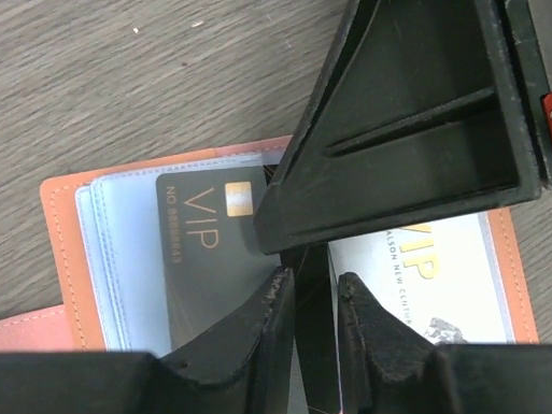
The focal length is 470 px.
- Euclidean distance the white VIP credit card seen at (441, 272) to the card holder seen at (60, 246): 5.1 in
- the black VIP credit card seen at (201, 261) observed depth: 6.3 in
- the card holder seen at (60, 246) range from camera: 6.4 in
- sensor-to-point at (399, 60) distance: 4.5 in
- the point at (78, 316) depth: 6.3 in
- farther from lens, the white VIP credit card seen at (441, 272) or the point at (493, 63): The white VIP credit card seen at (441, 272)
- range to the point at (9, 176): 6.5 in
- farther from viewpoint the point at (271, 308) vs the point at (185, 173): The point at (185, 173)
